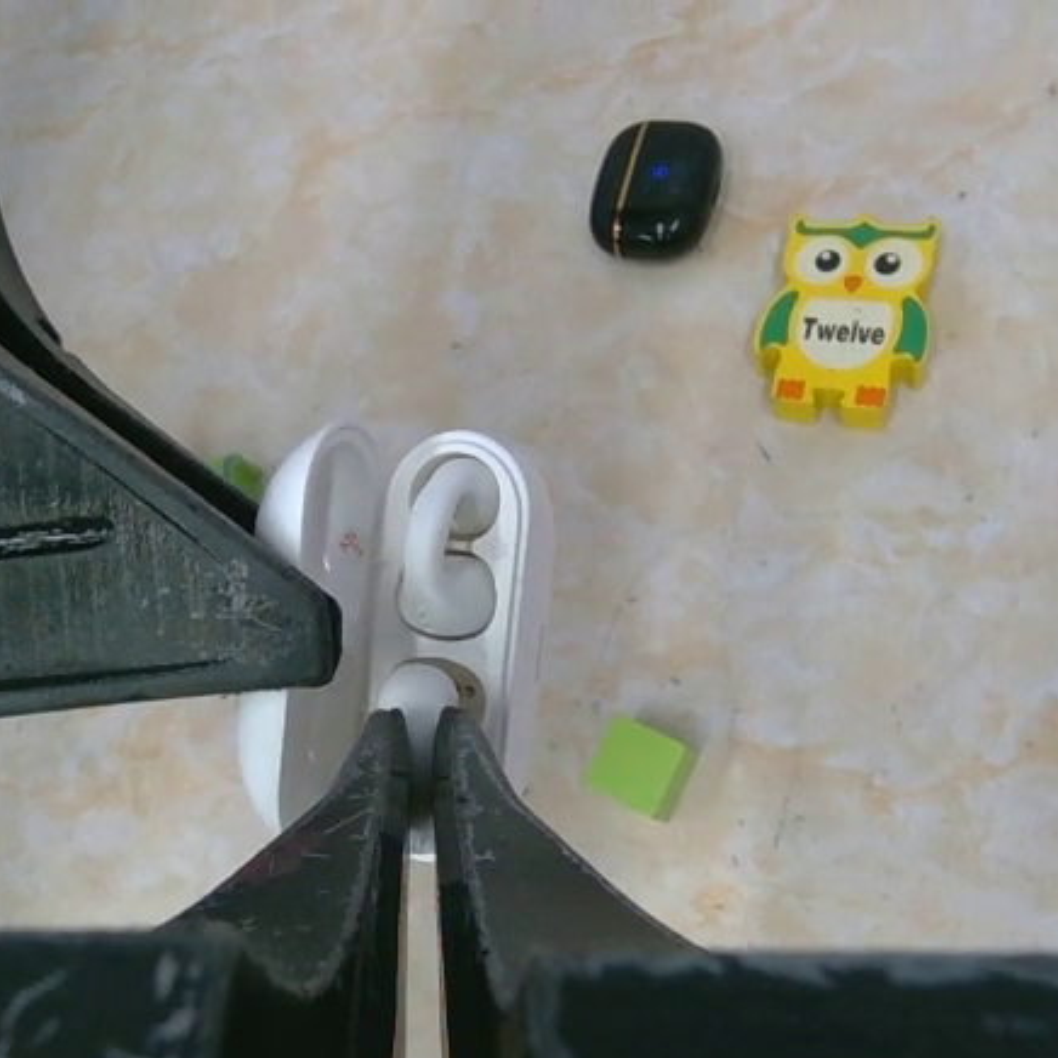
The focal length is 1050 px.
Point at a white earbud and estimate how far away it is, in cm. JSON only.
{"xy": [445, 581], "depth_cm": 15.7}
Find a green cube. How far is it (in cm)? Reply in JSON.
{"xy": [639, 775], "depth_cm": 32.4}
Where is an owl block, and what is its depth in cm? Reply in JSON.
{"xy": [845, 321], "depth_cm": 34.4}
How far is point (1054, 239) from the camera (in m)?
0.344
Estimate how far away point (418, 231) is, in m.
0.440
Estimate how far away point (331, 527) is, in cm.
15.2
